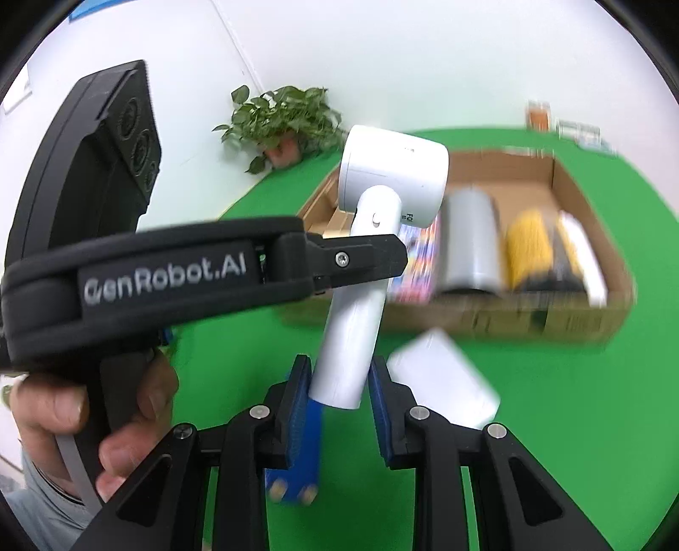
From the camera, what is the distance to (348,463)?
216 mm

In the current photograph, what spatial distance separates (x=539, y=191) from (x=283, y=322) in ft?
1.702

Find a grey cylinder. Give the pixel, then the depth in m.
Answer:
[468,250], 0.229 m

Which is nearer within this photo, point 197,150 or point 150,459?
point 150,459

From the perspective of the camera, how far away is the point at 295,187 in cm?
75.8

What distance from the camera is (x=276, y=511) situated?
0.630 feet

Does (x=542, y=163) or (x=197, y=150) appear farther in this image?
(x=197, y=150)

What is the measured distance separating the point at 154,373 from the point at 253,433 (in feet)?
0.180

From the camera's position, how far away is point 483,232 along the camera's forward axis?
0.242 m

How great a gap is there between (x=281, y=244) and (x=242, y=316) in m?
0.381

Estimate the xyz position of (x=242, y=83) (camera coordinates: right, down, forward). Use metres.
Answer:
(-0.423, -0.900, 0.784)

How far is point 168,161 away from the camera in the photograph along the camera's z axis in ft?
2.066

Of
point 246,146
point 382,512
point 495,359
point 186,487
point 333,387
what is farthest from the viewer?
point 246,146

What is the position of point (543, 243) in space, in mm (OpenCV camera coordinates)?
(197, -49, 194)

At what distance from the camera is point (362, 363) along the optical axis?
113 mm

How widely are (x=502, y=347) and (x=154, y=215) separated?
2.970 ft

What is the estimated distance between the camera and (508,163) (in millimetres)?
383

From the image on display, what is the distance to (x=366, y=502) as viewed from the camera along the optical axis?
184 mm
